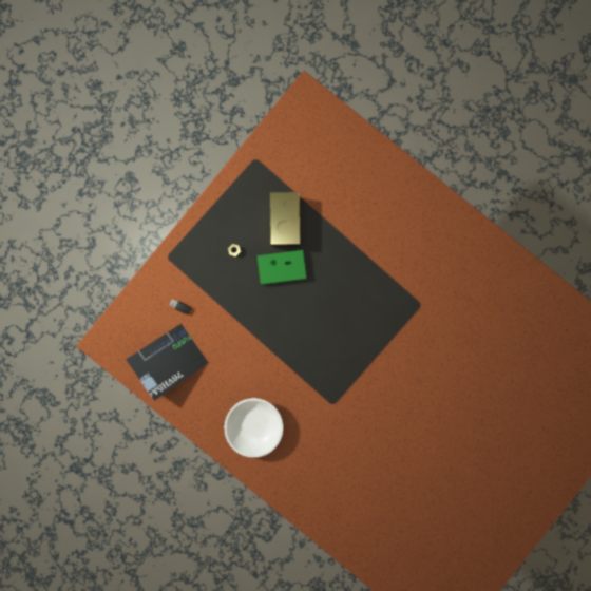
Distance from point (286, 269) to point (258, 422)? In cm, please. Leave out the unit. 28.1
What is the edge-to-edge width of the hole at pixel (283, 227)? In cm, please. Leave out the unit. 2.5
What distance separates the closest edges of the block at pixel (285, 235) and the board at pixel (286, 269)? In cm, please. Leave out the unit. 0.9
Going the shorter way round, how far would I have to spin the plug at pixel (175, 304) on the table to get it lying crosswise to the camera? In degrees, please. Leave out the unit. 26
